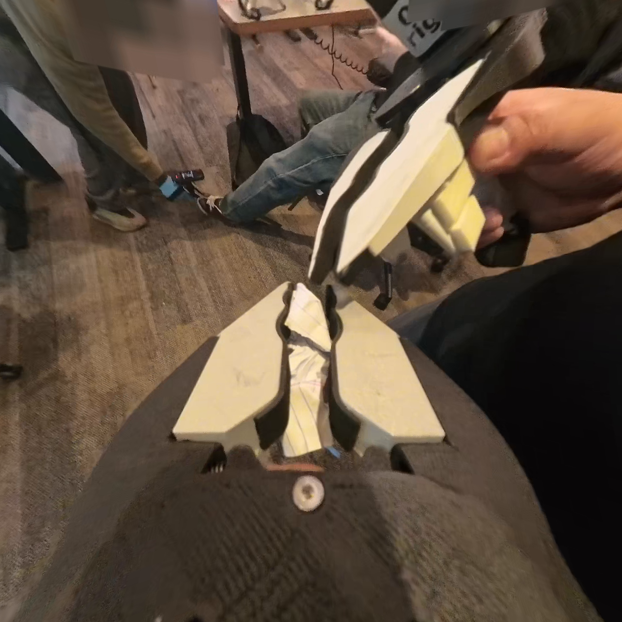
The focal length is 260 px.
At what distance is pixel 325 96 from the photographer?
1.032 m

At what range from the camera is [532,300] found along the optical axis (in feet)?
0.656

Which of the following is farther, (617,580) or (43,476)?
(43,476)

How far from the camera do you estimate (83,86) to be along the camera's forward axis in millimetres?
768

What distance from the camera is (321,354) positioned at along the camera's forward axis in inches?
4.36

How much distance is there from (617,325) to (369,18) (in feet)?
4.947

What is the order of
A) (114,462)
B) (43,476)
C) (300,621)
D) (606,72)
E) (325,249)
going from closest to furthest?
1. (300,621)
2. (114,462)
3. (325,249)
4. (606,72)
5. (43,476)

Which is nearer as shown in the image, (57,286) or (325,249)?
(325,249)

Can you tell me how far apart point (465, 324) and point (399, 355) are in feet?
0.747

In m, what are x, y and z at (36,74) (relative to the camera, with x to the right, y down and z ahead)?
(-0.891, -0.767, 0.846)

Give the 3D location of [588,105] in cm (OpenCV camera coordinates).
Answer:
(12.3, -9.1, 11.6)

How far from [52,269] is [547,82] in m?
1.843

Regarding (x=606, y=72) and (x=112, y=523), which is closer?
(x=112, y=523)

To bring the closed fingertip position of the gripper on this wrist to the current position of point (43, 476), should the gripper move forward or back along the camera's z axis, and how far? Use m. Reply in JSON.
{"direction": "forward", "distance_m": 0.705}

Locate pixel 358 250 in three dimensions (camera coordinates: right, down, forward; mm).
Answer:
(17, -22, 95)

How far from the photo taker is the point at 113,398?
0.980 meters

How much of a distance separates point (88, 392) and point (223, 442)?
1.262 metres

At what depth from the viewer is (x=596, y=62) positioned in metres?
0.474

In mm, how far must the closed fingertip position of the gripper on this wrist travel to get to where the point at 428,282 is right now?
1298

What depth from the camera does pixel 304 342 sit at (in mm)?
110

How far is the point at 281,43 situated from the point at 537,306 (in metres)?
3.471

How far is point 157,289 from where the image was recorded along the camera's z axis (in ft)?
3.958

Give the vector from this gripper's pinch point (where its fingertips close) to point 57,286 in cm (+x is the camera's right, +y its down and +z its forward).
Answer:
(-115.1, -9.6, 103.2)

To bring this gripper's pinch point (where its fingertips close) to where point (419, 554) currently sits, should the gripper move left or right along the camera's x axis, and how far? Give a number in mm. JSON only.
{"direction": "right", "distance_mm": 18}

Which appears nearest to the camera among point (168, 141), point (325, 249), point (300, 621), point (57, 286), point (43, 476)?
point (300, 621)

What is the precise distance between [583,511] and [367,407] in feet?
0.527

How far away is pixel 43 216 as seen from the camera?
136.9cm
